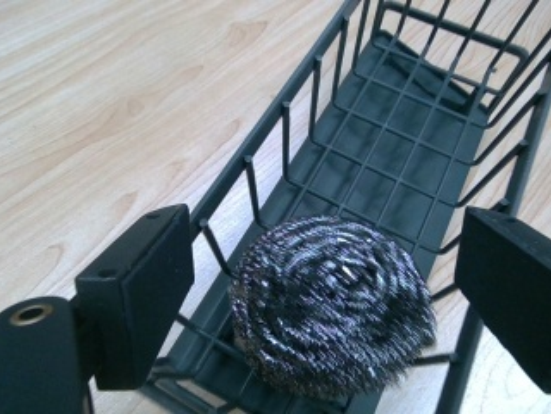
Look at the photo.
Euclidean the surface at [210, 121]–the surface at [18, 116] = 13cm.
Euclidean the surface at [88, 133]–the surface at [526, 352] = 26cm.
Euclidean the surface at [357, 366]–the surface at [314, 35] = 26cm.
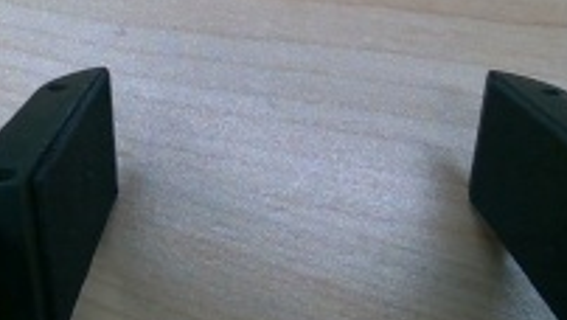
Euclidean the surface at [262, 96]–the surface at [51, 65] = 4cm.
Euclidean the surface at [290, 18]–the surface at [503, 307] = 6cm.
Euclidean the surface at [450, 220]–the surface at [209, 248] = 4cm.
